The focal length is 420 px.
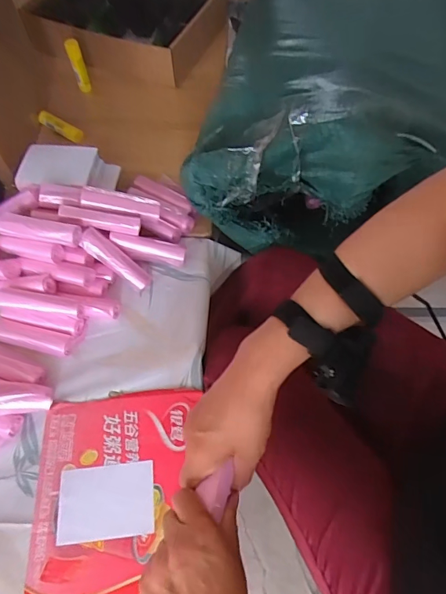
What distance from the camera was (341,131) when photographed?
59.7cm

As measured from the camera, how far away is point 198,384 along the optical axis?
22.41 inches

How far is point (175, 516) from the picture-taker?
361 mm

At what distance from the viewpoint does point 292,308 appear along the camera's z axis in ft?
1.205

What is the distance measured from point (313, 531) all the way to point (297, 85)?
734 millimetres

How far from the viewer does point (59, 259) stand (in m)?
0.624

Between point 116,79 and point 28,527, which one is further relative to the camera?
point 116,79

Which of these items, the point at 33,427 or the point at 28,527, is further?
the point at 33,427

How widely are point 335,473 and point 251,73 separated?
0.714m

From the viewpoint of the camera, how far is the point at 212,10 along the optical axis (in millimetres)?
941

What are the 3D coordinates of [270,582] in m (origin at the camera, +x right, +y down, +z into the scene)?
(0.101, 0.604, 0.897)

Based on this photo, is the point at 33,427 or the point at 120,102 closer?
the point at 33,427

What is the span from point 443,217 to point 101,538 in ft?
1.582

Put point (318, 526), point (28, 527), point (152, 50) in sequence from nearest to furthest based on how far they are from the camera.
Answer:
point (318, 526), point (28, 527), point (152, 50)

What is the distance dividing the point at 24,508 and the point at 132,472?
0.131 meters

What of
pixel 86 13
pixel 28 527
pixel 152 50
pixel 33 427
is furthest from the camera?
pixel 86 13

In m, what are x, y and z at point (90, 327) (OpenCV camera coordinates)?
(-0.194, 0.044, 0.620)

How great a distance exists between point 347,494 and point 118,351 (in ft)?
1.129

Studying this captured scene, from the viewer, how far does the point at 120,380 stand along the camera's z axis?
22.80 inches

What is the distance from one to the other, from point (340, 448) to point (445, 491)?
10.8 cm

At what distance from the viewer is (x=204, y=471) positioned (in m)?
0.376

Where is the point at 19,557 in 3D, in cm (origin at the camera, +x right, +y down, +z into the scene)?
(-22.9, 29.4, 47.8)

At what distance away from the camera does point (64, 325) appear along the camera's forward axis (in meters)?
0.602
